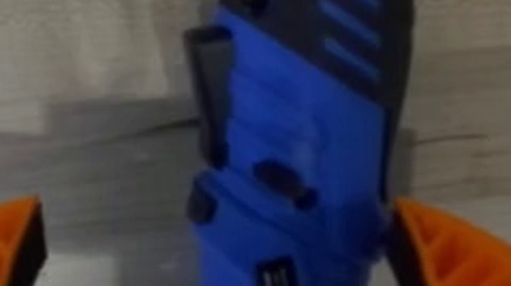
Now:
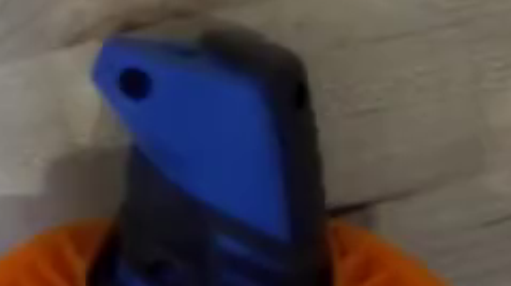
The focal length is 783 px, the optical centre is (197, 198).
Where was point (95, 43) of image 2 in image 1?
out of view
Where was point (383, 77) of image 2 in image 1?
out of view
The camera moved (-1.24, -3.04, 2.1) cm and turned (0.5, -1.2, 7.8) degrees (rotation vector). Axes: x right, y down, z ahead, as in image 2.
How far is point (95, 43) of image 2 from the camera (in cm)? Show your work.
Same point in image 1: out of view, so can't triangulate
Estimated depth ≈ 18.3 cm
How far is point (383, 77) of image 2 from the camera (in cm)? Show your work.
Same point in image 1: out of view, so can't triangulate
Estimated depth ≈ 19.3 cm
